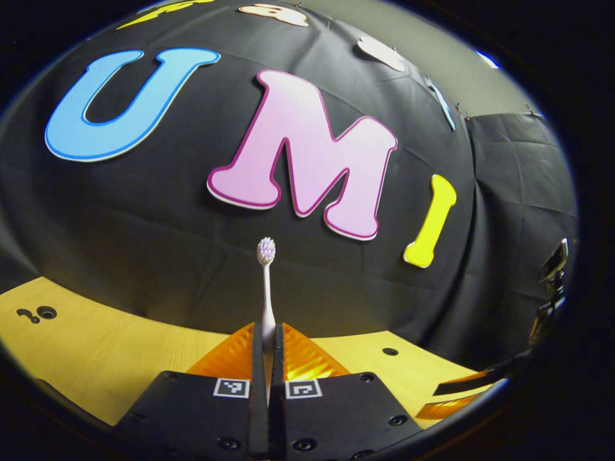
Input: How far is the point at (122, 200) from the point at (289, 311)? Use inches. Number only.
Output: 15
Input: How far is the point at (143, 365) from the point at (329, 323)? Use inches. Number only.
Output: 16
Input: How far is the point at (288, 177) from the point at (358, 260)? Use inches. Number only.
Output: 9
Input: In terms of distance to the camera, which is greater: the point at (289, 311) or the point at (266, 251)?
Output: point at (289, 311)
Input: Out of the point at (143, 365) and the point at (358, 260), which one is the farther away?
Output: point at (358, 260)
